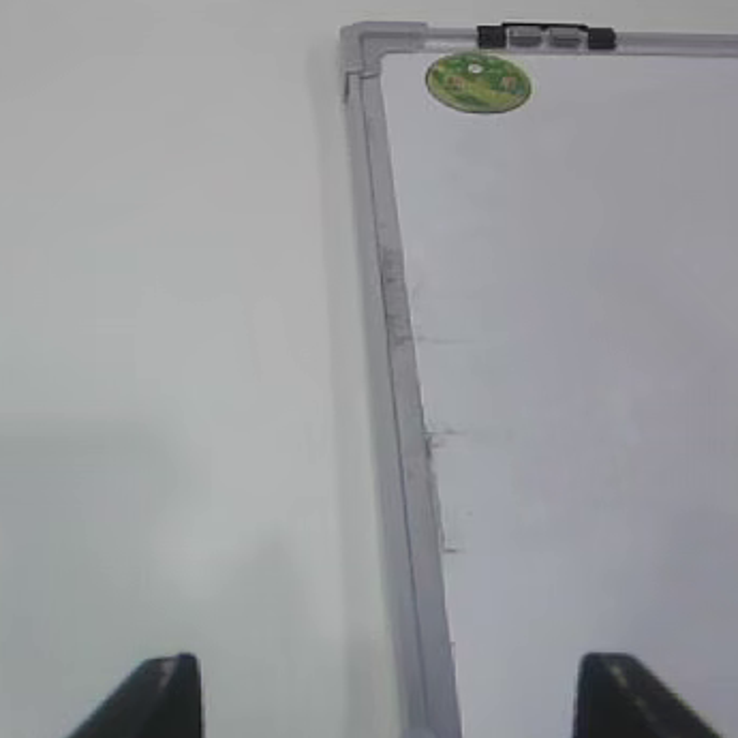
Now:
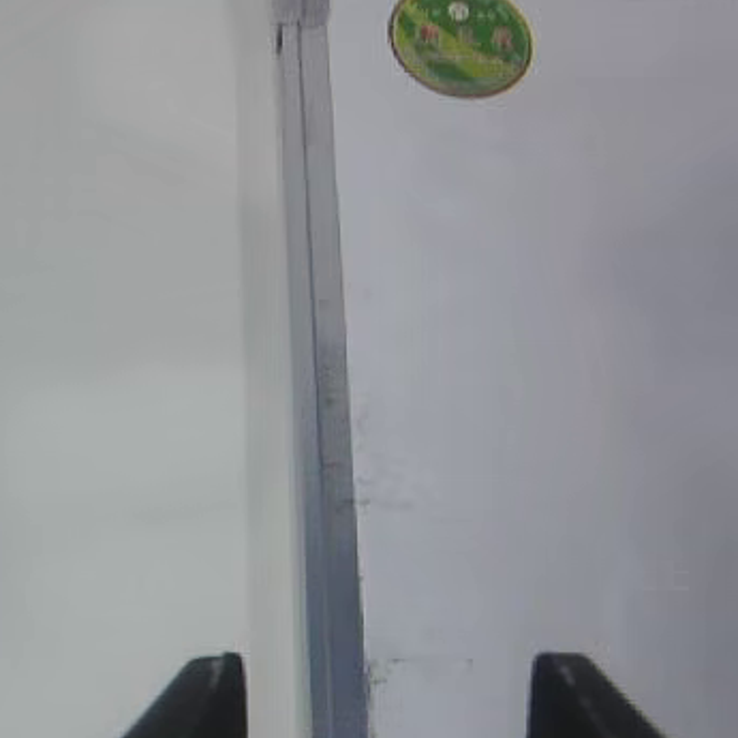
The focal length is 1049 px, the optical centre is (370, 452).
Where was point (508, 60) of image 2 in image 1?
[514, 93]
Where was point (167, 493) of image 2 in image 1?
[270, 341]
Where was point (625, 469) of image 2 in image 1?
[624, 320]
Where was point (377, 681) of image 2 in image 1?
[436, 445]
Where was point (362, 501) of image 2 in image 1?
[418, 338]
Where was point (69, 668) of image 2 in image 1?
[197, 442]
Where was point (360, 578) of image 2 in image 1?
[419, 382]
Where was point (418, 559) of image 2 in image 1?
[464, 371]
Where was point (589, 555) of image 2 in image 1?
[600, 371]
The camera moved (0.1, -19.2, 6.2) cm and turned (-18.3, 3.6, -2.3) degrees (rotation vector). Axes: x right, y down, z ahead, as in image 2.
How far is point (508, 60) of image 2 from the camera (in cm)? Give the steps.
In image 1: (514, 93)
Lens distortion: small
Corrected for the turn = (514, 93) rotated by (18.3, -3.6, 2.3) degrees = (491, -332)
Disparity in y = -332 − 60 = -392 px
Pixels from centre = -332 − 452 = -784 px
Depth = (focal length × move down − pixels from centre × move ahead) ÷ disparity = (1049 × (-19.2) − (-784) × 6.2) ÷ (-392) = (-20140.8 − (-4860.8)) ÷ (-392) = -15280 ÷ (-392) = 39.0 cm
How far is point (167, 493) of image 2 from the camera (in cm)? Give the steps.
In image 1: (270, 341)
Lens distortion: small
Corrected for the turn = (270, 341) rotated by (18.3, -3.6, 2.3) degrees = (202, -31)
Disparity in y = -31 − 493 = -524 px
Pixels from centre = -31 − 452 = -483 px
Depth = (focal length × move down − pixels from centre × move ahead) ÷ disparity = (1049 × (-19.2) − (-483) × 6.2) ÷ (-524) = (-20140.8 − (-2994.6)) ÷ (-524) = -17146.2 ÷ (-524) = 32.7 cm
